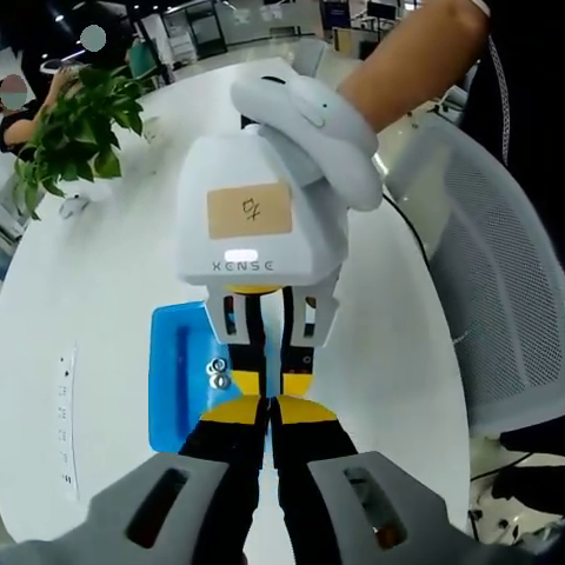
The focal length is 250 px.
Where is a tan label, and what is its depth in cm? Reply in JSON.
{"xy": [254, 208], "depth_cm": 7.1}
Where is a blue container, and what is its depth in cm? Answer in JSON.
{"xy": [184, 344], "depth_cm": 30.3}
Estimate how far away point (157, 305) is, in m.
0.341
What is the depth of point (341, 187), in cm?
6.9
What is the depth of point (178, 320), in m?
0.297
